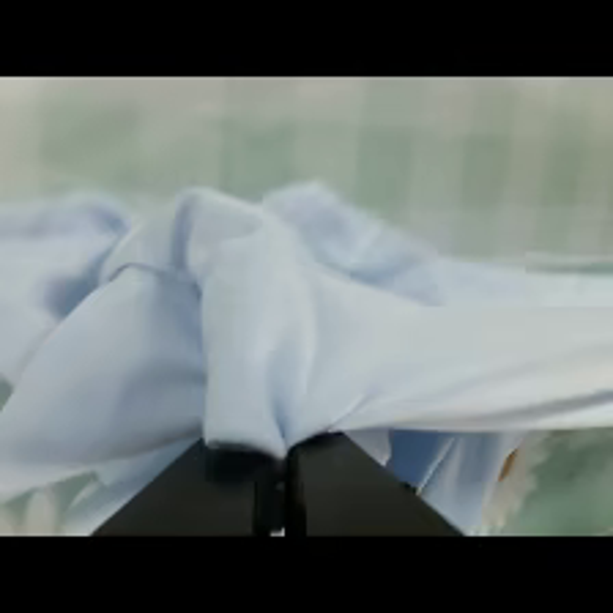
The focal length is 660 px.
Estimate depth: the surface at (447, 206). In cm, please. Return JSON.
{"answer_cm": 38}
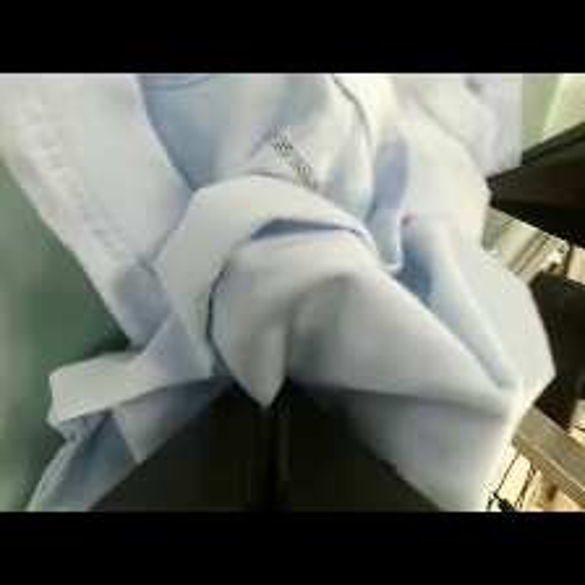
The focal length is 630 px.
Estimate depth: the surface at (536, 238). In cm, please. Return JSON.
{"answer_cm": 55}
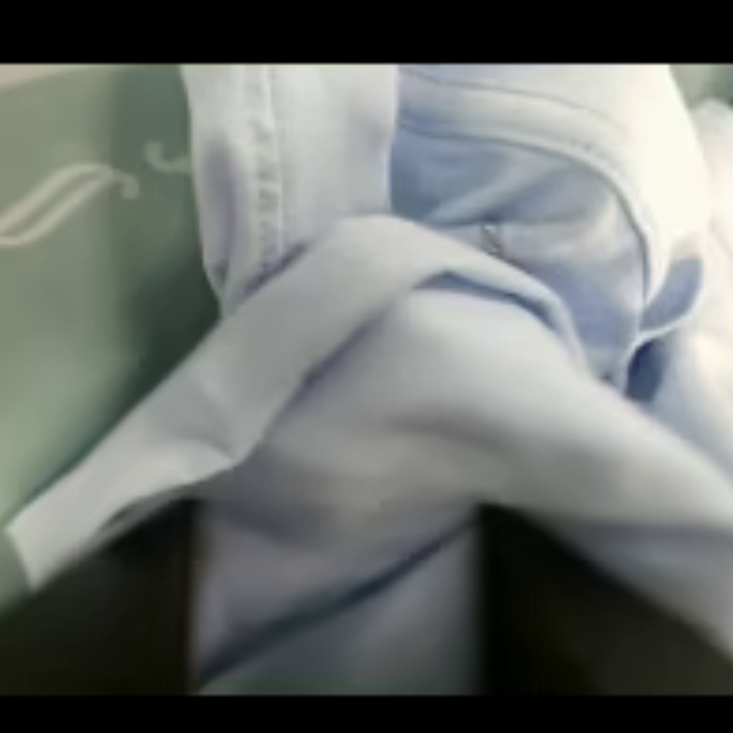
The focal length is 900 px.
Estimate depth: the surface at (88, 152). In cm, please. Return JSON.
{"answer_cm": 14}
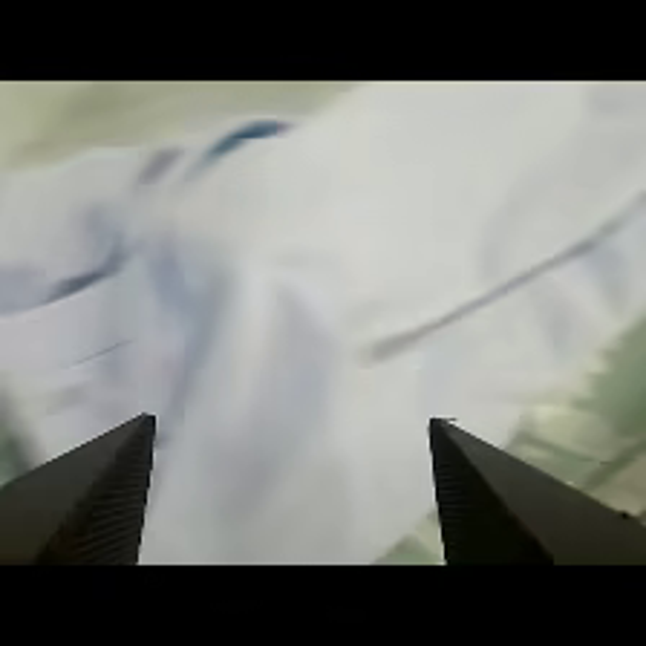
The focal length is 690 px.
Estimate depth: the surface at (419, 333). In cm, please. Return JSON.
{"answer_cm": 35}
